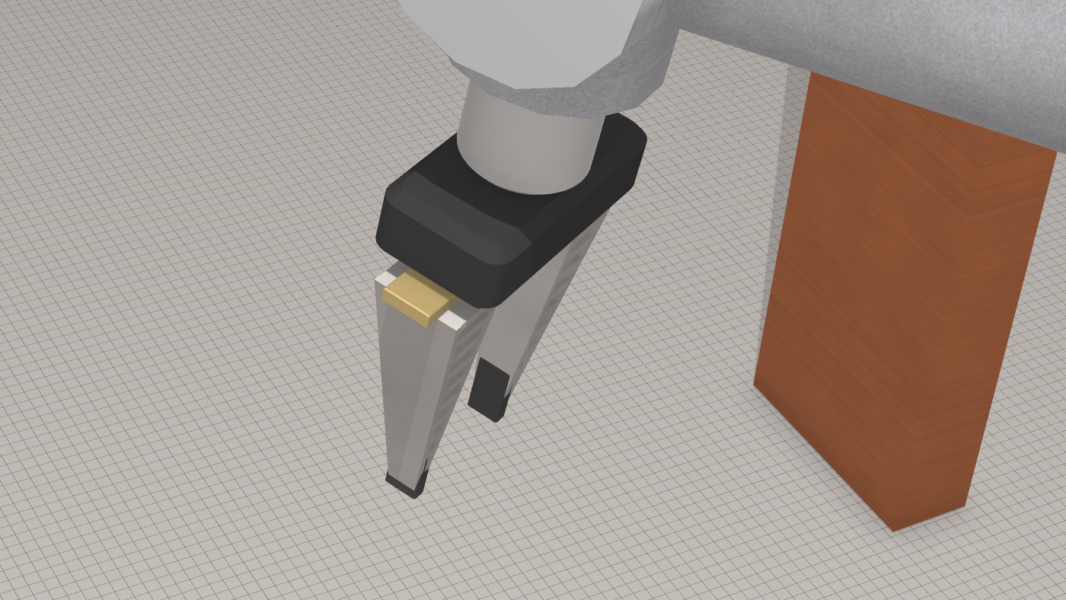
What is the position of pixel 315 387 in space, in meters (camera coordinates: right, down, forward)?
(-0.229, 0.093, 2.634)

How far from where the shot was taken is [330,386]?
2638mm

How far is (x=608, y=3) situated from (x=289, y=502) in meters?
1.788

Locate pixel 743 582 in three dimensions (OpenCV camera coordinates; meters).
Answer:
(0.207, 0.278, 2.457)

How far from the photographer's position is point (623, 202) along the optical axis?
2.951m

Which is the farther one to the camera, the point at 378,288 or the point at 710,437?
the point at 710,437

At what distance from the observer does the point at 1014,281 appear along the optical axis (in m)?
2.385

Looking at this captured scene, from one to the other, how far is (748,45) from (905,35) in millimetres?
63

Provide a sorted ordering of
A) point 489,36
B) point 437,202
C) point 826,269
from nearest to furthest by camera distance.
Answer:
point 489,36, point 437,202, point 826,269

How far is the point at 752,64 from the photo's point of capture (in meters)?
3.221

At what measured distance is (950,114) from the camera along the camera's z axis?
73.6 centimetres

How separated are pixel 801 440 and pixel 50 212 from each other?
889mm

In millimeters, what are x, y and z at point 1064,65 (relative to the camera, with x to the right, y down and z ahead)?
(147, -65, 691)

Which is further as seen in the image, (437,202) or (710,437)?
(710,437)

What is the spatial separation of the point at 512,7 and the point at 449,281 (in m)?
0.121

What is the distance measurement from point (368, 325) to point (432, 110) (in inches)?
17.14

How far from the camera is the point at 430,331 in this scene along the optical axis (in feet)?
2.854

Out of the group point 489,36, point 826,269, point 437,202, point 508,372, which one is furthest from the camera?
point 826,269

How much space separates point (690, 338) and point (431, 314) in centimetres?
191.5

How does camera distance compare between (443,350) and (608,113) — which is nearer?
(608,113)

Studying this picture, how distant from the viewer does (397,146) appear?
3.002 metres

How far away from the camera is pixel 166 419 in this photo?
257.3 centimetres

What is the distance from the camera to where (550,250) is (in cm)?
87.4
